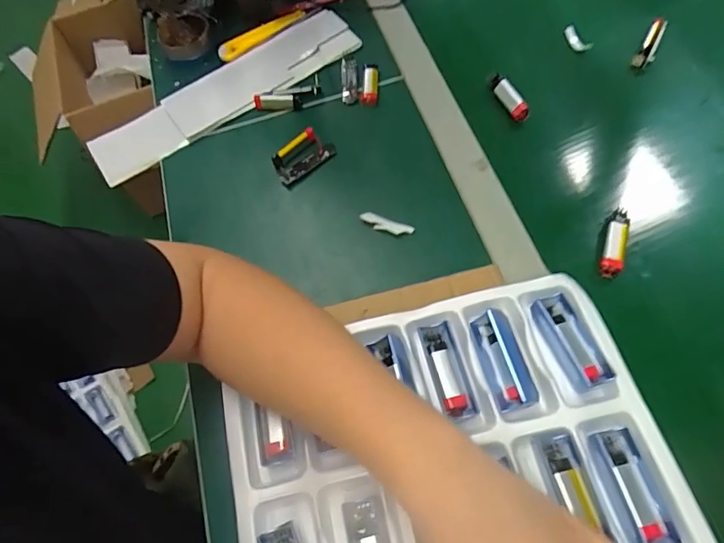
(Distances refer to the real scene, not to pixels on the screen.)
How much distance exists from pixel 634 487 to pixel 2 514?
382 millimetres

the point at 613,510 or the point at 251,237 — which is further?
the point at 251,237

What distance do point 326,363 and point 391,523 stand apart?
13.1 cm

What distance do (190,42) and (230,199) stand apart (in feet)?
0.727

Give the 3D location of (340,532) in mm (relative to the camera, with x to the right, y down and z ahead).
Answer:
(-16, 186, 349)

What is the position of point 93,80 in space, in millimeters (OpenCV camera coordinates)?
(-783, -555, 1406)

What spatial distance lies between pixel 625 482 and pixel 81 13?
174.7cm

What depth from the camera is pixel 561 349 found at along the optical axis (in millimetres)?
405

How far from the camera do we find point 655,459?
0.359 m

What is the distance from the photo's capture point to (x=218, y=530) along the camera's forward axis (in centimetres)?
37.9

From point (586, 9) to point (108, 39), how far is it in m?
1.338

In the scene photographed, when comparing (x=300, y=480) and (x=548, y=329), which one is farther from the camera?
(x=548, y=329)

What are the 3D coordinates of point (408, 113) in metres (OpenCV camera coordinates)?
(0.053, -0.182, 0.565)

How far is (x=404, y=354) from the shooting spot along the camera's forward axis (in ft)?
1.324

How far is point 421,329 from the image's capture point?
1.355 ft

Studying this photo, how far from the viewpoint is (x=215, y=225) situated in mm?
556

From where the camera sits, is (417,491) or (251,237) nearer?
(417,491)

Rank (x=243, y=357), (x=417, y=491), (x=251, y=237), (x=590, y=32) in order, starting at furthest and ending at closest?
(x=590, y=32)
(x=251, y=237)
(x=243, y=357)
(x=417, y=491)

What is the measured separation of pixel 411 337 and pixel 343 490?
13.1 cm

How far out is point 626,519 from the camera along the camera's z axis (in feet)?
1.109

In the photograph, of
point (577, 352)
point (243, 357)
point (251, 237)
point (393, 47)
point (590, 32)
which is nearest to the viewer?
point (243, 357)

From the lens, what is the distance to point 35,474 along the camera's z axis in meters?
0.247

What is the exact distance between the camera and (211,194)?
55.3cm
